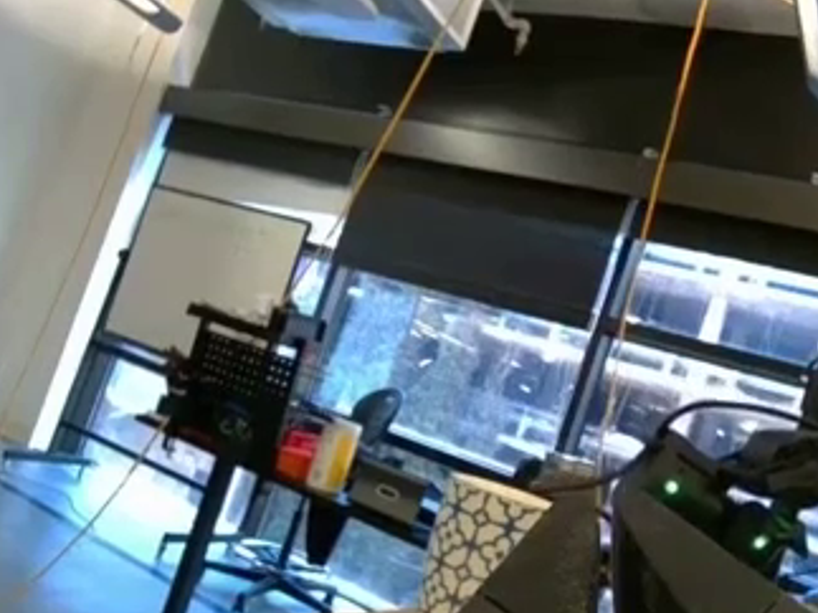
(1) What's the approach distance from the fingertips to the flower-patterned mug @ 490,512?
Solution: 296 millimetres.
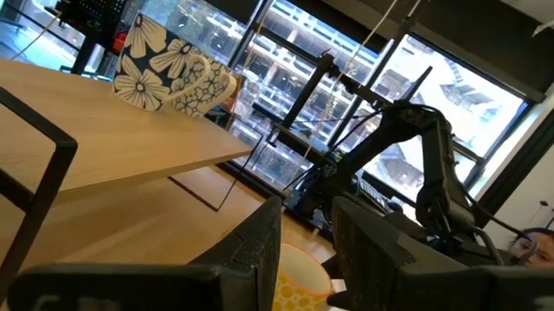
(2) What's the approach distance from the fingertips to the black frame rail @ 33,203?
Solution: 29 millimetres.
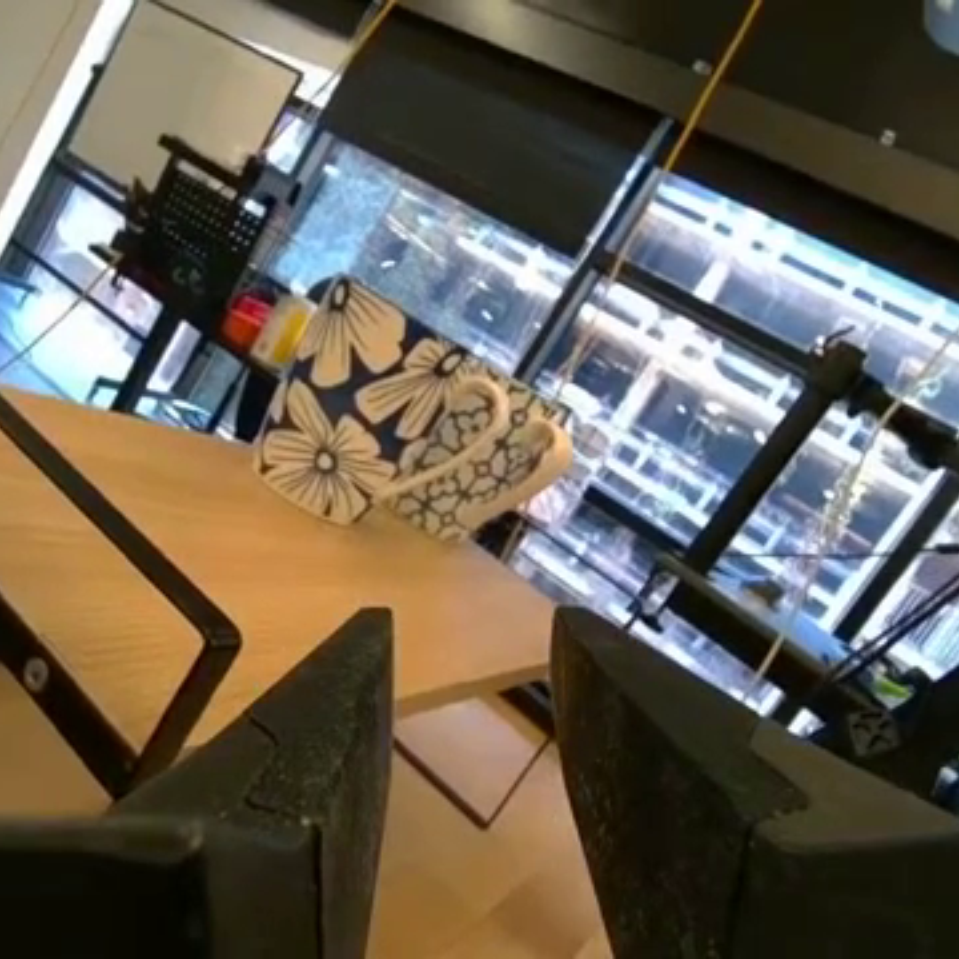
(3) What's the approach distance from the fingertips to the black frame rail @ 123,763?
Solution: 56 millimetres.
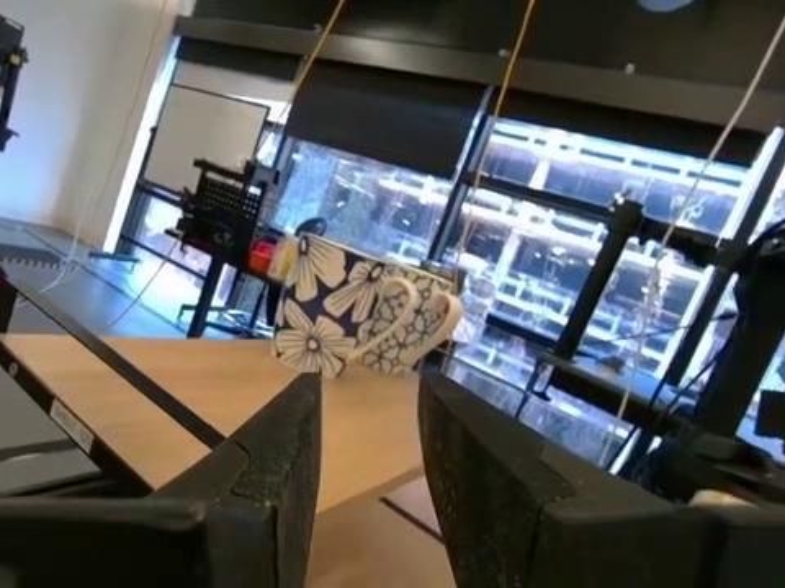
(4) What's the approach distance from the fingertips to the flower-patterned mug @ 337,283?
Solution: 295 millimetres.
